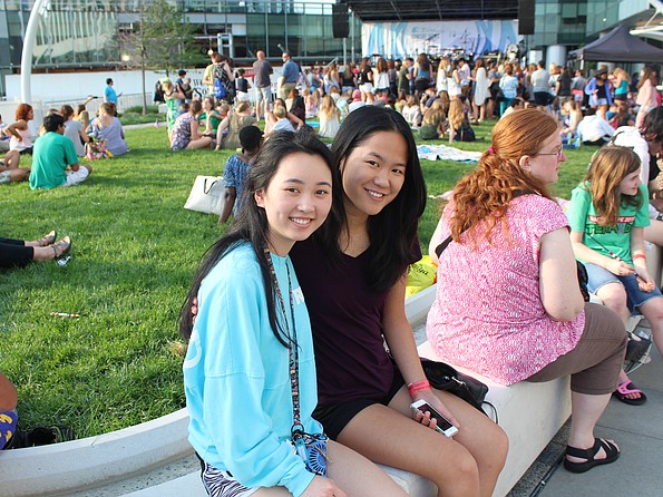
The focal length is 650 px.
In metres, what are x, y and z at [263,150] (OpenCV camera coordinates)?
(-0.23, -0.33, 2.19)

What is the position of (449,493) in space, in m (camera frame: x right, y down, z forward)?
(0.42, 0.87, 2.32)

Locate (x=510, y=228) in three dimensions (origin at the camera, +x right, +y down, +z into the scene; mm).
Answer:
(784, -85, 2840)

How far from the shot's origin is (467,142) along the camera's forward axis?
15.6 metres

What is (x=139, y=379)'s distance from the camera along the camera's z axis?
3804 mm

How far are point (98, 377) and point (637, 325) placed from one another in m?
4.02

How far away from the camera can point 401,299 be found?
2.78 meters

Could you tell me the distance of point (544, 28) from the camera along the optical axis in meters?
48.7

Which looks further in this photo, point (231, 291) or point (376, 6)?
point (376, 6)

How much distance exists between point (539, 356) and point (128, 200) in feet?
23.0

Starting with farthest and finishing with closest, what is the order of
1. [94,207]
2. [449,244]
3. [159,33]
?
[159,33] > [94,207] > [449,244]

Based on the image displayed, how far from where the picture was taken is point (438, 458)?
90.1 inches

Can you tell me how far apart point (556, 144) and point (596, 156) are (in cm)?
131

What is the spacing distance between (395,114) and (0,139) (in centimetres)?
1415

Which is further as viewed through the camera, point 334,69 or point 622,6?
point 622,6

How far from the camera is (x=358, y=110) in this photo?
2546 millimetres

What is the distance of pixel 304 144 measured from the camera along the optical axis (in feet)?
7.01

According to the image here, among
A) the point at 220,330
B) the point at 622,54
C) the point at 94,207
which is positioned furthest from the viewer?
the point at 622,54

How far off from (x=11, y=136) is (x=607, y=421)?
12.6 metres

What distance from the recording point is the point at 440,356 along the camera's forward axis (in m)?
3.21

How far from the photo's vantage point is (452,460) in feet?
7.54

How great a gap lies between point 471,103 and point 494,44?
20386 mm

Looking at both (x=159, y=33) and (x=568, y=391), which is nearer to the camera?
(x=568, y=391)
